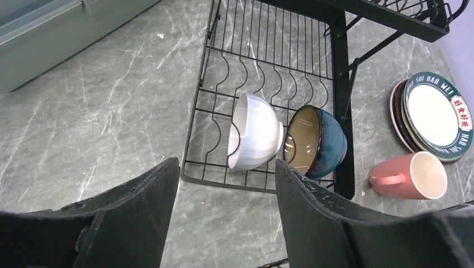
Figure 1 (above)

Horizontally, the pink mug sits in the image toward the right.
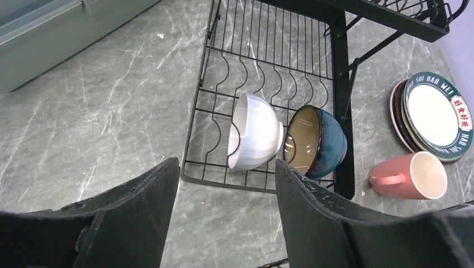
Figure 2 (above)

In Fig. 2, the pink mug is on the right.
